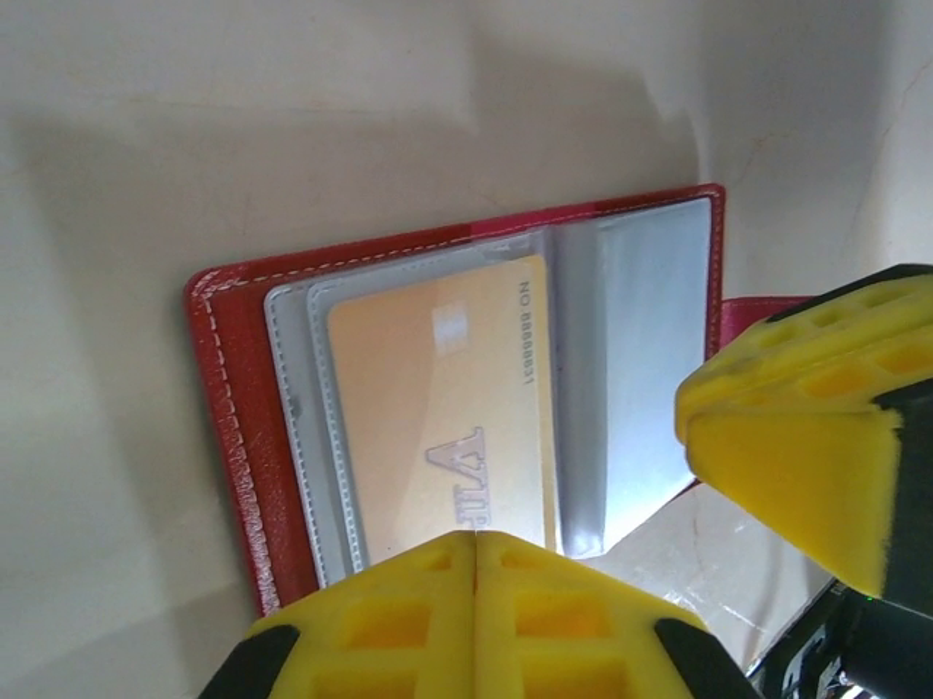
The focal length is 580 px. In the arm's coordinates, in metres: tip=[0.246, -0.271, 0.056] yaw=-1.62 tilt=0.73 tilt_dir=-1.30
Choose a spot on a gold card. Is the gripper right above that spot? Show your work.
Gold card: at (442, 360)
Spot straight below the gripper: (387, 500)
Offset right in the image ≈ 0.014 m
Offset up in the image ≈ 0.027 m
Image right, in the arm's axes = (cos(yaw), sin(yaw)) = (cos(-1.62), sin(-1.62)) = (-0.049, -0.999)
Image up, in the arm's axes = (-sin(yaw), cos(yaw)) = (0.999, -0.049)
Move = offset right × image right + offset up × image up = 0.014 × (-0.049, -0.999) + 0.027 × (0.999, -0.049) = (0.026, -0.015) m
New position = tip + move = (0.246, -0.271) + (0.026, -0.015) = (0.272, -0.286) m
Distance to move = √(0.026² + (-0.015)²) = 0.030 m
Lined up (within 0.02 m)? 0.030 ≥ 0.02, so no
